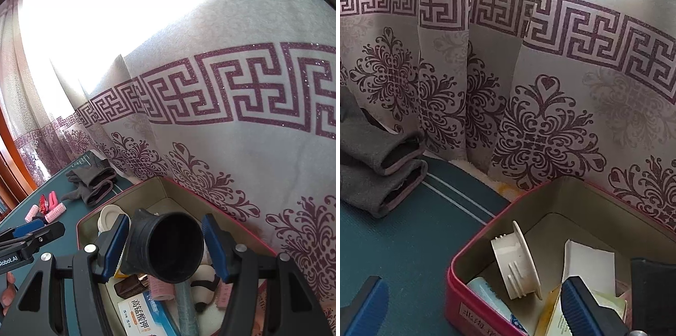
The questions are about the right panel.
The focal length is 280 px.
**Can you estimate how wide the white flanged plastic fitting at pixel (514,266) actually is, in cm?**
roughly 2.5 cm

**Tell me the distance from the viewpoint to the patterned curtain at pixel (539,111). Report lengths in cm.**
roughly 23.8 cm

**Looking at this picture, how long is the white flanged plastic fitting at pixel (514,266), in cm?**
roughly 4.9 cm

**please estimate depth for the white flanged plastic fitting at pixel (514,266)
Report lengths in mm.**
roughly 199 mm

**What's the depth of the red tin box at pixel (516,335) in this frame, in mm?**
roughly 148 mm

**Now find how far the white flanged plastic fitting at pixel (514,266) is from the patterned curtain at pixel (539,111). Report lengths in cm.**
roughly 13.6 cm

